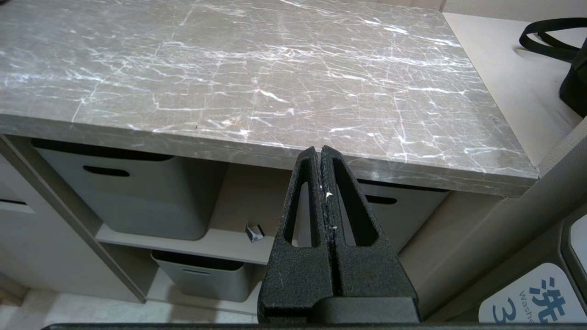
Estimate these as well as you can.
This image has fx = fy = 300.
So how far away from us is the spot at pixel x=560, y=222 in this picture?
A: 6.1 in B: 12.6 in
B
Find which of the spot at pixel x=60, y=227 and the spot at pixel x=235, y=80 lies farther from the camera.
A: the spot at pixel x=235, y=80 B: the spot at pixel x=60, y=227
B
Depth reading at the spot at pixel x=196, y=56?
A: 8.4 in B: 18.1 in C: 12.3 in D: 5.7 in
B
Need depth of the spot at pixel x=344, y=104 from the camera.
A: 15.6 in B: 27.3 in
A
how far apart the spot at pixel x=219, y=178 and the spot at pixel x=344, y=104
A: 18.8 in B: 34.9 in
A
How much distance separates the camera from the spot at pixel x=219, y=178?
A: 30.7 in B: 7.1 in C: 14.7 in
A
